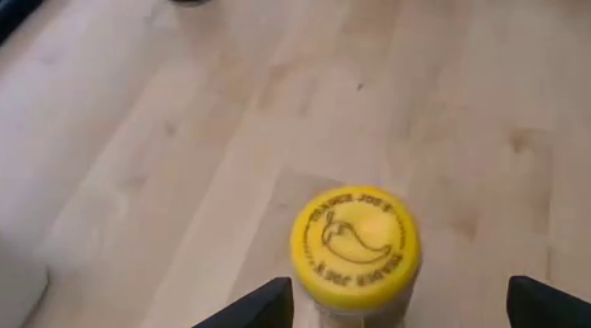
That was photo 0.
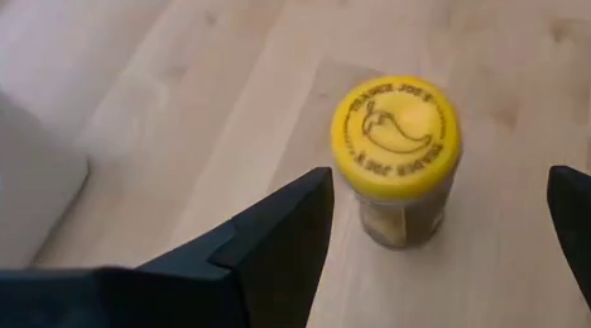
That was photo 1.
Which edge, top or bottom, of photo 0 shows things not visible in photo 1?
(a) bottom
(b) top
(b)
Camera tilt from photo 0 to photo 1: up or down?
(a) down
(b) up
(a)
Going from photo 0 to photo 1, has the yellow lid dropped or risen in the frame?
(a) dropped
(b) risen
(b)
